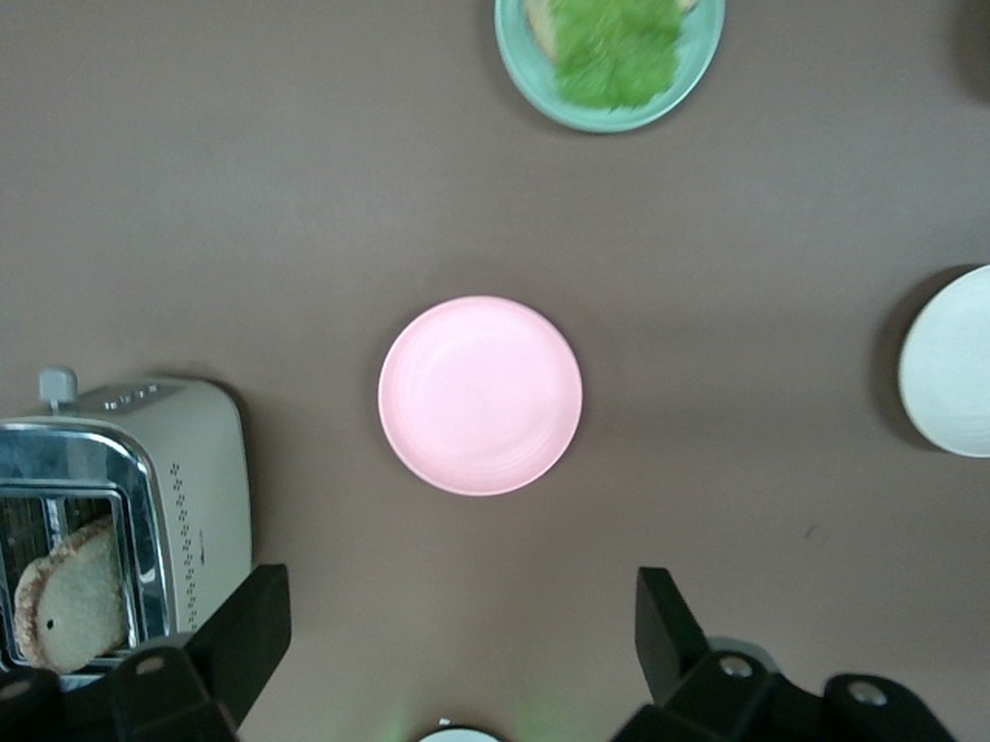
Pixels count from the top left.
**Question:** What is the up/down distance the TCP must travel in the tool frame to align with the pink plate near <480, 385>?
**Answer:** up: 15mm

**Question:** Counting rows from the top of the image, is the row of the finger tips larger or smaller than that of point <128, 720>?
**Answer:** smaller

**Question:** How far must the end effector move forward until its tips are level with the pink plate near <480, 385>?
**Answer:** 448mm

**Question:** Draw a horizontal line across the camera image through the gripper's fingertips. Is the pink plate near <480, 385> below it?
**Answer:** no

